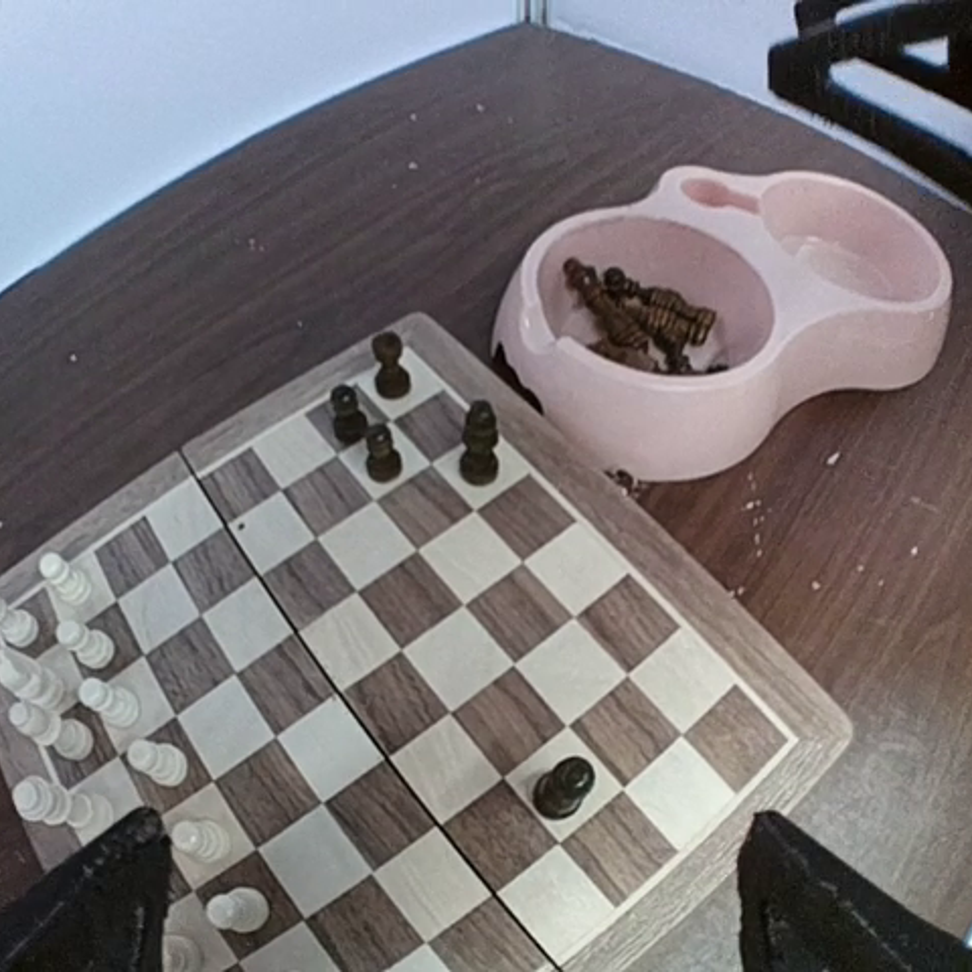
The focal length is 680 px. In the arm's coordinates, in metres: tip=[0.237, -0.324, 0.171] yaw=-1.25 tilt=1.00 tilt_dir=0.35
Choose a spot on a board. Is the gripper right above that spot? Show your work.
Board: at (353, 646)
Going straight down, the gripper lands at: (477, 882)
Gap right in the picture: about -0.046 m
Gap up in the picture: about 0.087 m
Picture right, in the arm's axes = (cos(yaw), sin(yaw)) = (cos(-1.25), sin(-1.25)) = (0.315, -0.949)
Picture up, in the arm's axes = (-sin(yaw), cos(yaw)) = (0.949, 0.315)
Move = gap right * picture right + gap up * picture up = -0.046 * (0.315, -0.949) + 0.087 * (0.949, 0.315) = (0.068, 0.071) m
Goal = tip + move = (0.237, -0.324) + (0.068, 0.071) = (0.305, -0.253) m
Length of the move = sqrt(0.068^2 + 0.071^2) = 0.098 m
Lined up (within 0.02 m)? 0.098 >= 0.02, so no
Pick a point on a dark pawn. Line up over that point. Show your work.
Dark pawn: at (393, 379)
Going straight down, the gripper lands at: (477, 882)
Gap right in the picture: about -0.035 m
Gap up in the picture: about 0.211 m
Picture right, in the arm's axes = (cos(yaw), sin(yaw)) = (cos(-1.25), sin(-1.25)) = (0.315, -0.949)
Picture up, in the arm's axes = (-sin(yaw), cos(yaw)) = (0.949, 0.315)
Move = gap right * picture right + gap up * picture up = -0.035 * (0.315, -0.949) + 0.211 * (0.949, 0.315) = (0.189, 0.100) m
Goal = tip + move = (0.237, -0.324) + (0.189, 0.100) = (0.426, -0.224) m
Length of the move = sqrt(0.189^2 + 0.100^2) = 0.214 m
Lined up already (within 0.02 m)? 0.214 >= 0.02, so no
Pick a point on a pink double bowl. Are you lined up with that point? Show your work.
Pink double bowl: at (829, 284)
Going straight down, the gripper lands at: (477, 882)
Gap right in the picture: about 0.193 m
Gap up in the picture: about 0.263 m
Picture right, in the arm's axes = (cos(yaw), sin(yaw)) = (cos(-1.25), sin(-1.25)) = (0.315, -0.949)
Picture up, in the arm's axes = (-sin(yaw), cos(yaw)) = (0.949, 0.315)
Move = gap right * picture right + gap up * picture up = 0.193 * (0.315, -0.949) + 0.263 * (0.949, 0.315) = (0.310, -0.100) m
Goal = tip + move = (0.237, -0.324) + (0.310, -0.100) = (0.547, -0.424) m
Length of the move = sqrt(0.310^2 + (-0.100)^2) = 0.326 m
Lined up (within 0.02 m)? 0.326 >= 0.02, so no
